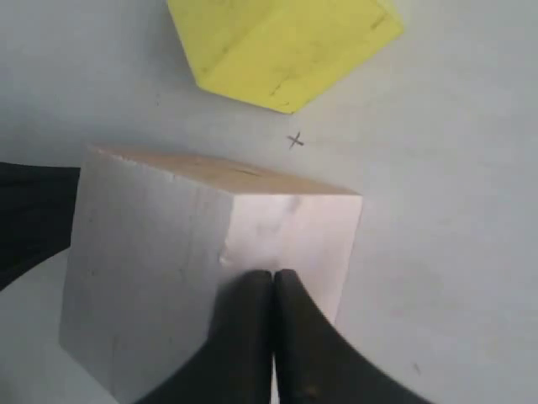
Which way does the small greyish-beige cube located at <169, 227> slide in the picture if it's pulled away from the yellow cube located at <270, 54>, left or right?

left

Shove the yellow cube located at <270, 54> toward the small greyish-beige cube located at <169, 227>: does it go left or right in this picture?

left

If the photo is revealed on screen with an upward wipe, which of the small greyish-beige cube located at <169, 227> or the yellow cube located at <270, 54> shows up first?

the small greyish-beige cube

